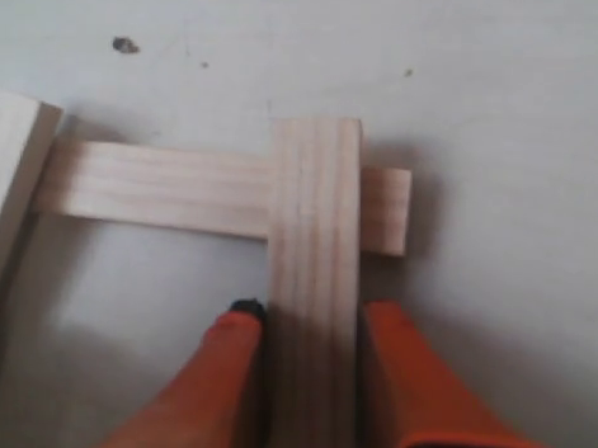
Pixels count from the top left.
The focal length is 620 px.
the point at [478, 166] range from camera = 124 mm
depth at the point at [47, 37] = 153 mm
sensor-to-point at [36, 416] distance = 142 mm
distance from camera to the point at [368, 65] = 132 mm
straight-line distance the point at [106, 267] to the point at [47, 37] = 59 mm
the point at [413, 138] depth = 127 mm
viewer distance to the point at [186, 243] = 137 mm
